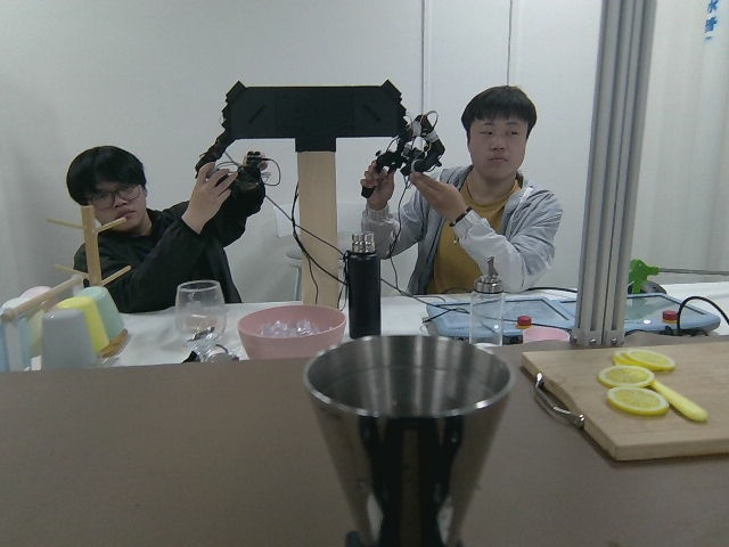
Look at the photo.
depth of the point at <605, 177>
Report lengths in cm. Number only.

71.6

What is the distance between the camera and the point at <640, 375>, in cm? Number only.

61.2

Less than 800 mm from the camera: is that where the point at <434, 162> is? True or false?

False.

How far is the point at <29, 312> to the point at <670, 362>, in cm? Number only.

90.1

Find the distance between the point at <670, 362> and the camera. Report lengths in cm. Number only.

65.3

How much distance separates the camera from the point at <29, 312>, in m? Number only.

0.802

